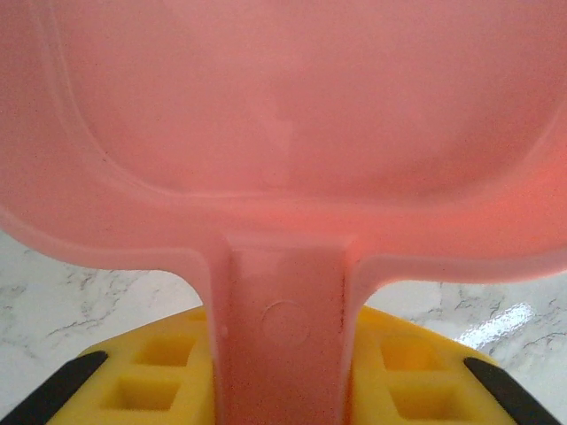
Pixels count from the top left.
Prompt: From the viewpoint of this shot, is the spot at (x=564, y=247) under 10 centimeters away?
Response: Yep

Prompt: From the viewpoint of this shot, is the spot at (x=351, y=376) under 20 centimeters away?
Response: Yep

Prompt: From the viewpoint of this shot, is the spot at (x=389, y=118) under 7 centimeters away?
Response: Nope

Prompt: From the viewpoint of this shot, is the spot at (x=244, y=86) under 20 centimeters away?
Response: Yep

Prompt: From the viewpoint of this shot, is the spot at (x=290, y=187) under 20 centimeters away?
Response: Yep

